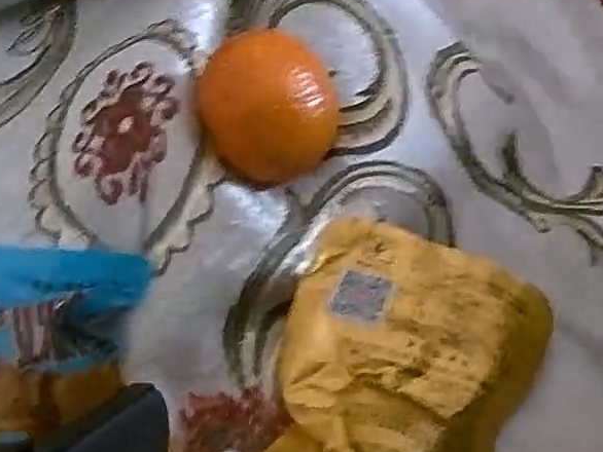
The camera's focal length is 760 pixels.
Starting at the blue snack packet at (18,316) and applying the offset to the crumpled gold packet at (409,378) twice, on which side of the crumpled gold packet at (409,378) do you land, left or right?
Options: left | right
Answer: right
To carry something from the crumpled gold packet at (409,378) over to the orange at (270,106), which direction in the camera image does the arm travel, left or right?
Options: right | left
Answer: left
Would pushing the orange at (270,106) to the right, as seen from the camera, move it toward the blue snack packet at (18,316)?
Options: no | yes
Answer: no
